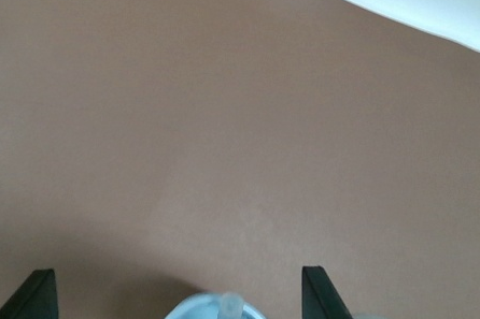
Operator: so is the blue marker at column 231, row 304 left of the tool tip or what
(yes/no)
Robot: No.
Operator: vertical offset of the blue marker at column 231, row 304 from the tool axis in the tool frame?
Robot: Down: 7.3 centimetres.
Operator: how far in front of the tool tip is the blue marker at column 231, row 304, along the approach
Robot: About 10.2 centimetres.
